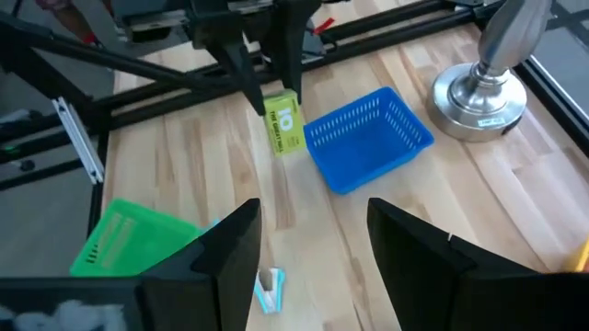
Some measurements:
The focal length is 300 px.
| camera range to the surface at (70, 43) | 42 cm. |
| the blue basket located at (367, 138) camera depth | 47 cm. |
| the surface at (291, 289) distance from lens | 39 cm. |
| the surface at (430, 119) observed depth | 47 cm. |
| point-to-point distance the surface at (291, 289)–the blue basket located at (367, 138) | 25 cm. |
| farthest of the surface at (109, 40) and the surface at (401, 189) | The surface at (109, 40). |
